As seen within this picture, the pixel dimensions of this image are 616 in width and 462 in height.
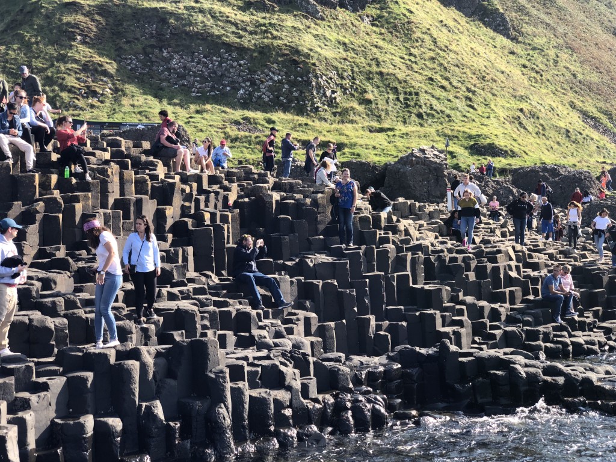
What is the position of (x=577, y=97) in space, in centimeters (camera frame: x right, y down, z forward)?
(2314, -1143, 7331)

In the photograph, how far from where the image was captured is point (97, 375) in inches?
527

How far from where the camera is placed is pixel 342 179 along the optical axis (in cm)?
2116

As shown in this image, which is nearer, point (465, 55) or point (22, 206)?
point (22, 206)

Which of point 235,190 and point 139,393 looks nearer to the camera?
point 139,393

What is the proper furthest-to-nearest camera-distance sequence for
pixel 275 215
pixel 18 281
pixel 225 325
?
pixel 275 215 > pixel 225 325 > pixel 18 281

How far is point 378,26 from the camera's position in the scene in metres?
65.2

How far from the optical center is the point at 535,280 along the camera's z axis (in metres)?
24.2

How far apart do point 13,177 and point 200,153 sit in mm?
7930

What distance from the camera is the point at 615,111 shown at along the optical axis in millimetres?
73062

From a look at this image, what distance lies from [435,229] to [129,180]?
10675 millimetres

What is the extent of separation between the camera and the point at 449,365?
17797 mm

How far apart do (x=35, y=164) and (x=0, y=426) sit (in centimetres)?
873

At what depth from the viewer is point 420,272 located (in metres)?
21.7

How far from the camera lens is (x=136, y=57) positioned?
172ft

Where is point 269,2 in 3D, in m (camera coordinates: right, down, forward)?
(-2.79, -16.45, 61.44)

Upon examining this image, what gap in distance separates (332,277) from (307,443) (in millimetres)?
5750

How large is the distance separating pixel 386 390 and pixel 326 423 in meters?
2.10

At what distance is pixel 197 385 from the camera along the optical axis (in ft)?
47.2

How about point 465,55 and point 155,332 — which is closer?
point 155,332

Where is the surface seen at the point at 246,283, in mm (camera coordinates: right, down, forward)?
(-1297, 1118, 18156)

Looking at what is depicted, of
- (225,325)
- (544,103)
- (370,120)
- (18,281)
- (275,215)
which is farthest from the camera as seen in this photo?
(544,103)

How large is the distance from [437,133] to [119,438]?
133ft
